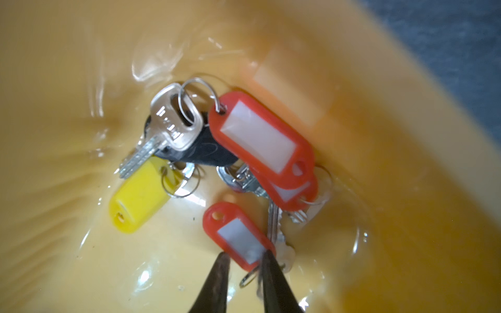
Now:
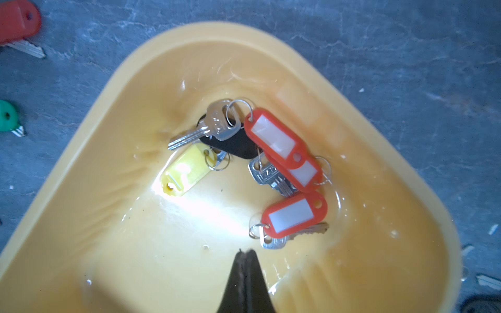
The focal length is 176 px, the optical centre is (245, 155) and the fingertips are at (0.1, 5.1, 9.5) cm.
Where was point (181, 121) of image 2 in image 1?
[118, 129]
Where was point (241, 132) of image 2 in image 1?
[207, 133]
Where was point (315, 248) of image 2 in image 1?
[325, 284]
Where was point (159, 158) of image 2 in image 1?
[99, 182]
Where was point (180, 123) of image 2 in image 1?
[116, 131]
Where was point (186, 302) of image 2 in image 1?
out of view
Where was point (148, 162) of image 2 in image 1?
[82, 190]
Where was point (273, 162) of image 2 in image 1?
[259, 178]
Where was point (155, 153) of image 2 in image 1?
[90, 177]
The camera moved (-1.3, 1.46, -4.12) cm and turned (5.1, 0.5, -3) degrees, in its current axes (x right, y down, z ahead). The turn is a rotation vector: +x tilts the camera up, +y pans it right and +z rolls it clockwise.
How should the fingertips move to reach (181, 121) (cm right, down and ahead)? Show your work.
Match in image 1: (118, 129)
Lens distortion: small
Without the rotation = (118, 129) rotated by (-5.1, -0.5, 3) degrees = (118, 138)
Disparity in x = 118 - 181 = -63 px
Pixels from centre = 118 - 245 = -127 px
Depth = (focal length * move right - pixels from centre * move ahead) / disparity = (176 * (-1.3) - (-127) * (-4.12)) / (-63) = (-228.8 - 523.24) / (-63) = -752.04 / (-63) = 11.9 cm
Right of the camera ~ -4.3 cm
Down from the camera ~ -2.1 cm
Offset = (right, down, depth) - fingertips = (-4.3, -2.1, 11.9) - (0.1, 5.1, 9.5) = (-4.4, -7.2, 2.4) cm
Is that point where the fingertips would close? no
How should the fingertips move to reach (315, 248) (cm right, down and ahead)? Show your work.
Match in image 1: (325, 284)
Lens distortion: small
Without the rotation = (325, 284) rotated by (-5.1, -0.5, 3) degrees = (321, 314)
Disparity in y = 314 - 248 = 66 px
Pixels from centre = 314 - 155 = 159 px
Depth = (focal length * move down - pixels from centre * move ahead) / disparity = (176 * 1.46 - 159 * (-4.12)) / 66 = (256.96 - (-655.08)) / 66 = 912.04 / 66 = 13.8 cm
Right of the camera ~ 5.5 cm
Down from the camera ~ 6.8 cm
Offset = (right, down, depth) - fingertips = (5.5, 6.8, 13.8) - (0.1, 5.1, 9.5) = (5.4, 1.7, 4.3) cm
Is that point where the fingertips would close? no
